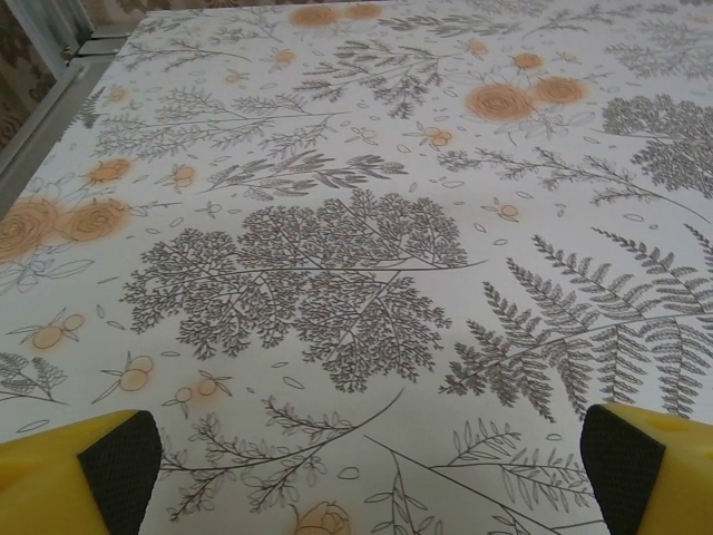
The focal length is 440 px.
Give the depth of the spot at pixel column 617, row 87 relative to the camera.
273 millimetres
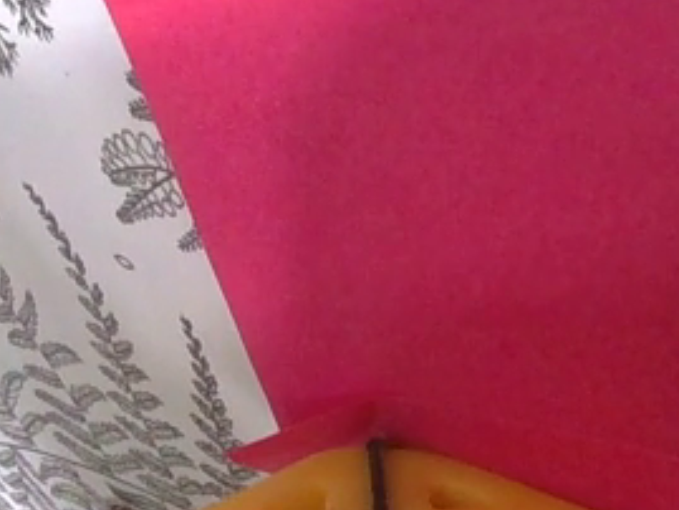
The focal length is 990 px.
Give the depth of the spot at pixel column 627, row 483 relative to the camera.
74 millimetres
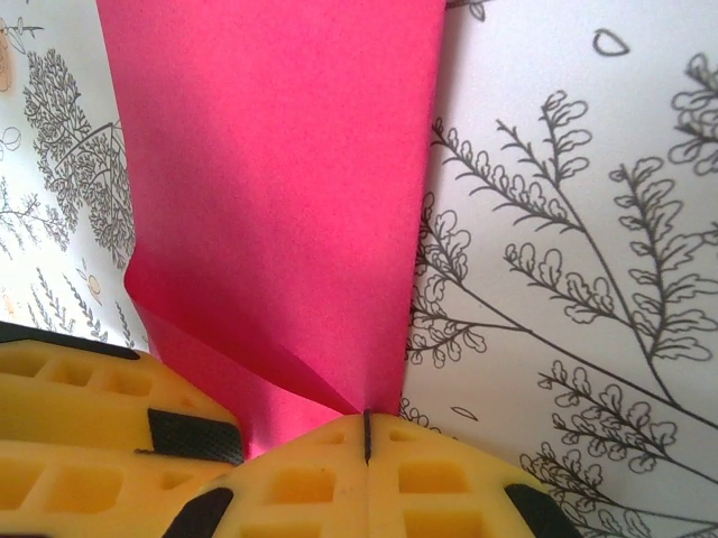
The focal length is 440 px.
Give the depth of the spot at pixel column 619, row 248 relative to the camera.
57 millimetres
